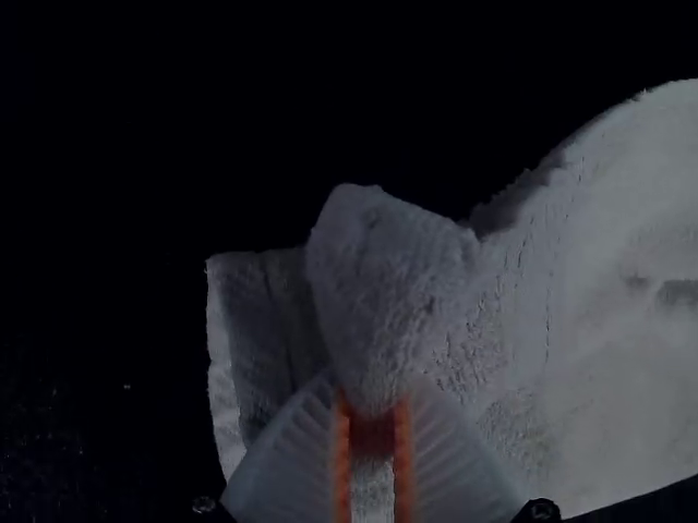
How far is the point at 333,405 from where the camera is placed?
11.9 centimetres

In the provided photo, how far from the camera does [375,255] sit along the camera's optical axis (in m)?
0.131

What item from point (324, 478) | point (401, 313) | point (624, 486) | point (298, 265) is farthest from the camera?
point (624, 486)

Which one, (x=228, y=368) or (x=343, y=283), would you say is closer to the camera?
(x=343, y=283)

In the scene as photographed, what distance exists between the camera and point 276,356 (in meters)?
0.152

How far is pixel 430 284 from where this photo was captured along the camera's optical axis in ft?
0.428

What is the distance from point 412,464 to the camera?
0.336 feet

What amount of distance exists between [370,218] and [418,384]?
3.8 centimetres

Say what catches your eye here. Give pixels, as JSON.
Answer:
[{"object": "towel", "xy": [588, 316]}]

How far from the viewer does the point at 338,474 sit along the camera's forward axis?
3.96 inches

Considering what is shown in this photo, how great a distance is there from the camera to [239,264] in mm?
154

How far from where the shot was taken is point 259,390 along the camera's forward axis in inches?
6.06

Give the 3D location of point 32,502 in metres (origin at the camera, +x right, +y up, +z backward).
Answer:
(-0.121, -0.080, -0.159)

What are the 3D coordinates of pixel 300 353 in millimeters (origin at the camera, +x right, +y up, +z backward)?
(-20, -21, -151)

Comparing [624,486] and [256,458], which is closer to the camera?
[256,458]

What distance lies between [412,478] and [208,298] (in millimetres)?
94

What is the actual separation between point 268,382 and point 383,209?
56mm

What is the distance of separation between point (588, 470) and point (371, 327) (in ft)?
0.378
